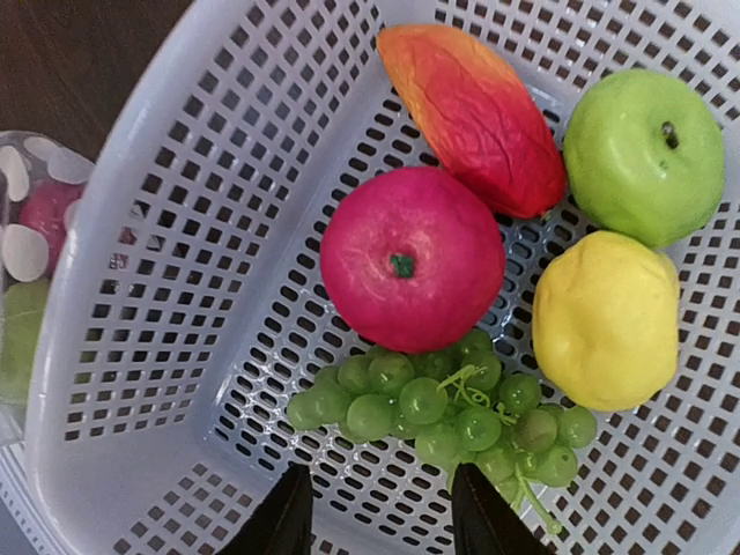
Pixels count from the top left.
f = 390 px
[request] If this image were projected onto a see-through screen, is the lemon on the right or left for viewers on the projector's side?
[reply] right
[request] When swapping the red fruit at (414, 260) and the large green fruit at (643, 138), which object travels toward the left of the frame: the large green fruit at (643, 138) or the red fruit at (414, 260)?
[reply] the large green fruit
[request] Within the frame, could more equal-width items be lined up side by side to the left of the lemon than to its right?
[reply] yes
[request] If the red fruit at (414, 260)'s image x-coordinate (increasing rightward) were mistakenly reported using the large green fruit at (643, 138)'s, would the value be too large or too small?
[reply] too large
